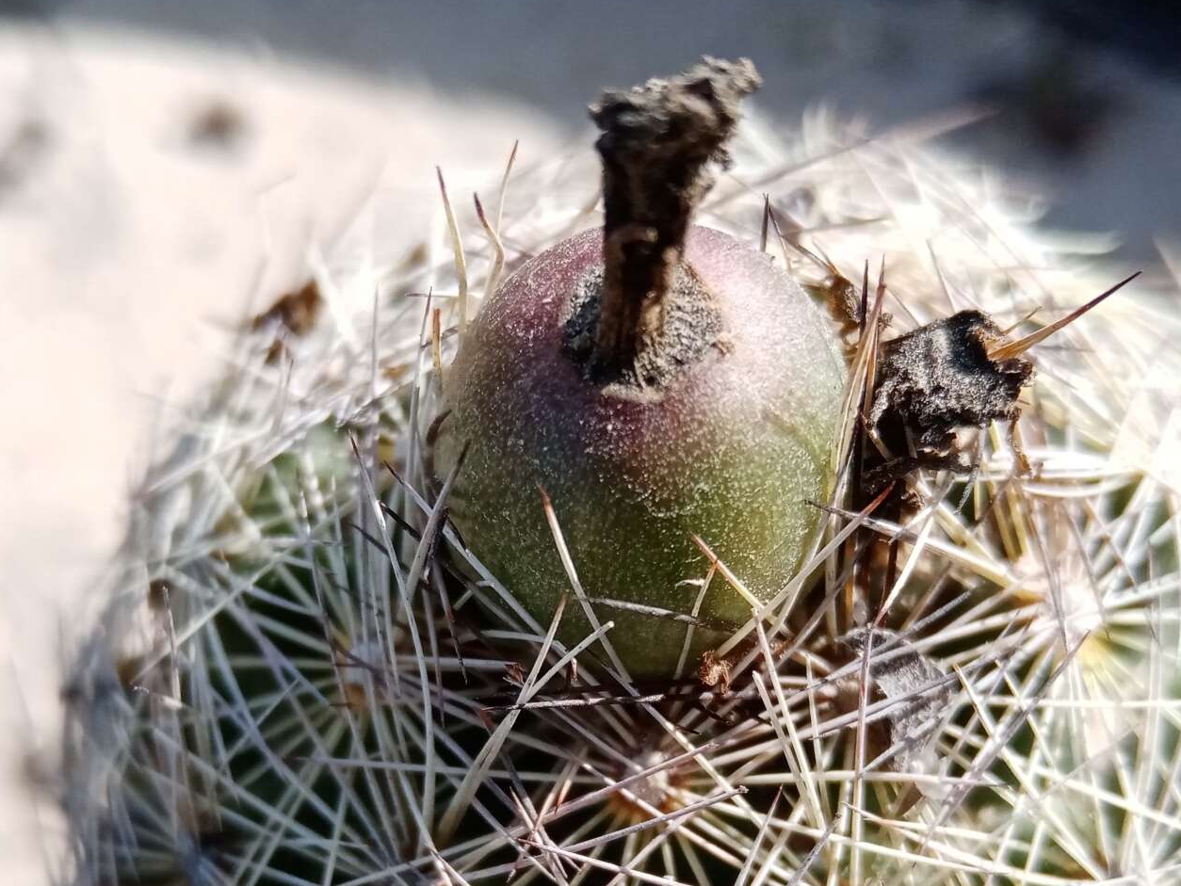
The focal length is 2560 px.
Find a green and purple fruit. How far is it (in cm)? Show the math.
Pixel: (644, 423)
Endpoints: (621, 660), (696, 70)
Span in the image = √((696 − 621)² + (660 − 70)²) = 595 px
Physical span ≈ 1.8 cm
Distance = focal length × physical span / span in the image = 2560 × 1.8 / 595 = 7.7 cm
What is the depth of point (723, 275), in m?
0.08
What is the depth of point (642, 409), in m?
0.08
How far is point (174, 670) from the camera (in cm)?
9.0
